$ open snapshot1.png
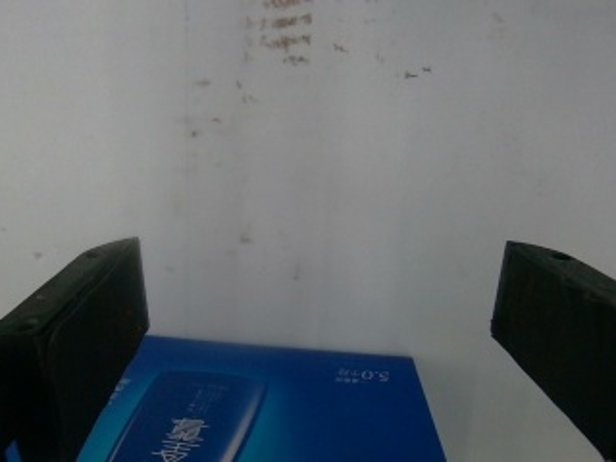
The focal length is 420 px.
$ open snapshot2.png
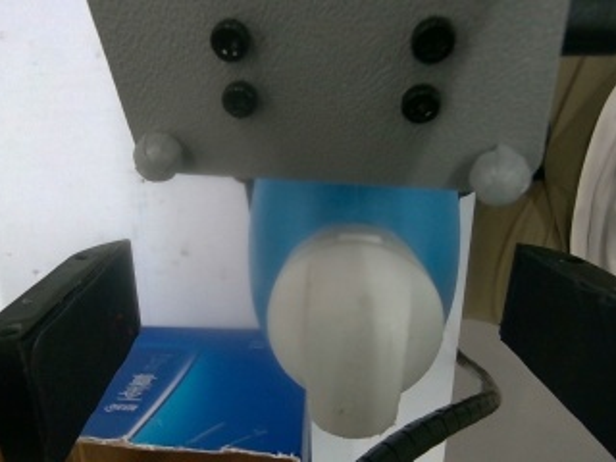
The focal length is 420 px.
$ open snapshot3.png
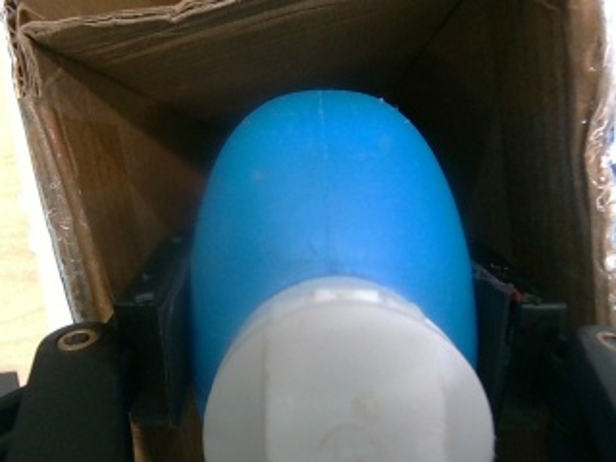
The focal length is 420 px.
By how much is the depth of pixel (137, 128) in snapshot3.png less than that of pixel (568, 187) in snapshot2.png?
348 mm
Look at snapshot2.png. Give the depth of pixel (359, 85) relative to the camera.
62 mm
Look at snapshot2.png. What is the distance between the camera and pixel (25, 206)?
378 mm
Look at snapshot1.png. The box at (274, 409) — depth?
223 mm
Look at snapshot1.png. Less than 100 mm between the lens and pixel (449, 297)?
no
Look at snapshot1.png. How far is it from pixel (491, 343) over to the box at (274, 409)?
152 mm
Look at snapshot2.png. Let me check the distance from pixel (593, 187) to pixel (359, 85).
454 mm
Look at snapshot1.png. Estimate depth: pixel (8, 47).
258 mm
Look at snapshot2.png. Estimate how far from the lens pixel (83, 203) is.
376 mm
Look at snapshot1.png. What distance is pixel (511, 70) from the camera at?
247 mm
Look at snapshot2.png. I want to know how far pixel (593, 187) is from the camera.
426 mm
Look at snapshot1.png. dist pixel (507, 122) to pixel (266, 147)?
143 mm
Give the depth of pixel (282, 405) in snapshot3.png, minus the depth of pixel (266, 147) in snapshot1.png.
-210 mm
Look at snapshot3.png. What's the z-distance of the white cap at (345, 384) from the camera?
54 mm
